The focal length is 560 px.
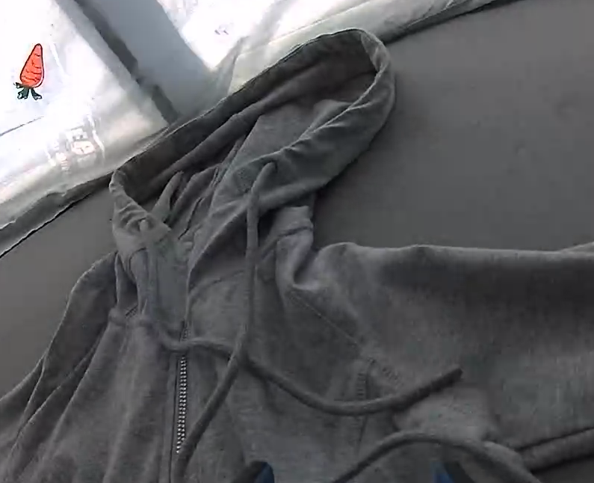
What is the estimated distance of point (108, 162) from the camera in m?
0.58

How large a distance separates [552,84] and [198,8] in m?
0.32

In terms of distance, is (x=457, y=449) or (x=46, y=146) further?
(x=46, y=146)

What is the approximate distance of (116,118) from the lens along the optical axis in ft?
1.85

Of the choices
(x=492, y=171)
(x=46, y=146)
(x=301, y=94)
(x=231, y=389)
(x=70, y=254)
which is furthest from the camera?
(x=46, y=146)

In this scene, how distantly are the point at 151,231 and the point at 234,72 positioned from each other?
214 millimetres

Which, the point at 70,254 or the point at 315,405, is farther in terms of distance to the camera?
the point at 70,254

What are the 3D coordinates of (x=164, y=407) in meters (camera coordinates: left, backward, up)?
(0.072, -0.283, -0.086)

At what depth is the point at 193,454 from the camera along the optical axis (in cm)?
25.1

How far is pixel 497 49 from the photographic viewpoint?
1.303 feet

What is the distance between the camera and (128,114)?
557mm

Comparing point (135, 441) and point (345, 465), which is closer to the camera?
point (345, 465)

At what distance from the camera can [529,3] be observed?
43.2 centimetres

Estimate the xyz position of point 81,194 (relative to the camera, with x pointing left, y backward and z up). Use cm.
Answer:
(24.2, -59.5, 6.0)

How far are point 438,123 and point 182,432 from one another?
0.824 feet

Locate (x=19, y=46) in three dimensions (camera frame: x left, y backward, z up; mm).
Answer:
(284, -497, 208)

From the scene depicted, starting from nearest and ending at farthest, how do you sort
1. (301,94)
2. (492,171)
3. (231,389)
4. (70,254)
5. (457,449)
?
(457,449) → (231,389) → (492,171) → (301,94) → (70,254)

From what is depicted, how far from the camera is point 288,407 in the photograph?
0.24 m

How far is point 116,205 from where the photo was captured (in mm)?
439

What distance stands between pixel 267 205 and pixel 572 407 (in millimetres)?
208

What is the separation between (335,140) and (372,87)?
0.161 ft

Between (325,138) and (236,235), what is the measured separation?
3.62 inches

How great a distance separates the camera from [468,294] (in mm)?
224
